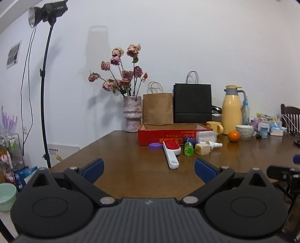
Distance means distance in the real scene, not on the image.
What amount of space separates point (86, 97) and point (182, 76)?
75.9cm

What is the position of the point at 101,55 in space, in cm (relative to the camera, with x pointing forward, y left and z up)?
(100.8, 39.0, 53.3)

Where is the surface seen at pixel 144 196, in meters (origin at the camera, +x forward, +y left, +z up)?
(0.246, 0.011, -0.143)

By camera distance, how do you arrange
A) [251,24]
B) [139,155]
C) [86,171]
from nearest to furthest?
[86,171] → [139,155] → [251,24]

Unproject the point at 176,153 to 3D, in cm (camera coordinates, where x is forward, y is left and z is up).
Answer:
(46.3, -9.1, -10.7)

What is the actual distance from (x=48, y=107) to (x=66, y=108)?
23.7 cm

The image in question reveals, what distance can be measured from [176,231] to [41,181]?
87 mm

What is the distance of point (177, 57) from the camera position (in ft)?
3.184

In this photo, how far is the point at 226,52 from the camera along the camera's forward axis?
3.054 ft

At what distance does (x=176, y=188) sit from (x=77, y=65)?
1189 mm

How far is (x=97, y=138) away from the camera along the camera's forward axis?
107.9 cm

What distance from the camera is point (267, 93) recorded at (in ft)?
3.038

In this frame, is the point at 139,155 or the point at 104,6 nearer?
the point at 139,155

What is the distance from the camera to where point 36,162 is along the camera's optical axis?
3.818 feet

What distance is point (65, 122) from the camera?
3.565 feet

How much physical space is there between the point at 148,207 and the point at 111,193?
23.4 cm

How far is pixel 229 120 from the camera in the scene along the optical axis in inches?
30.07

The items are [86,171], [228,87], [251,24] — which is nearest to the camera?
[86,171]

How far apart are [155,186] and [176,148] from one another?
211 millimetres

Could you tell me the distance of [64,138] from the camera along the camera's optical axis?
1.103 metres

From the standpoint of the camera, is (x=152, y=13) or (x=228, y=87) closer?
(x=228, y=87)

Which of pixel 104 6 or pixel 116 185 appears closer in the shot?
pixel 116 185

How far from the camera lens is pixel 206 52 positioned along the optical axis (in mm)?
947
